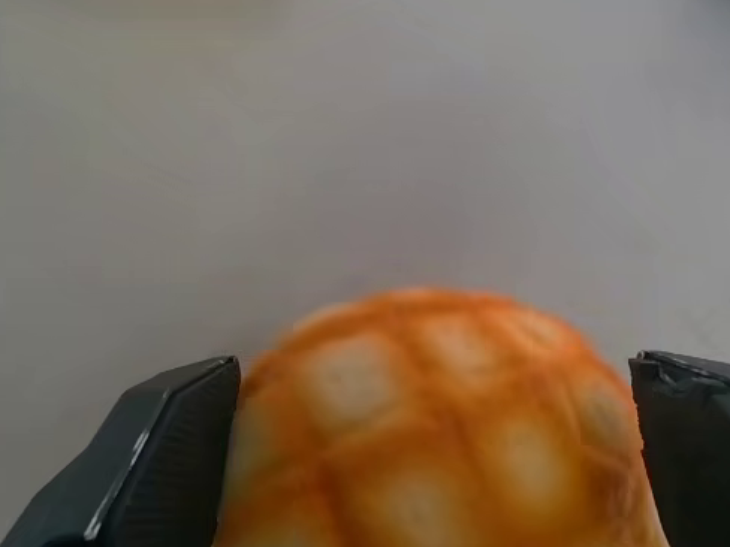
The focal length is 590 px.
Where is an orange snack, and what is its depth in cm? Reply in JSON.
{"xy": [436, 476], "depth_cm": 7.9}
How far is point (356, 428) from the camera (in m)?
0.083
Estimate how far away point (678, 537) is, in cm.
8.2
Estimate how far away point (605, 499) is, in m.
0.084
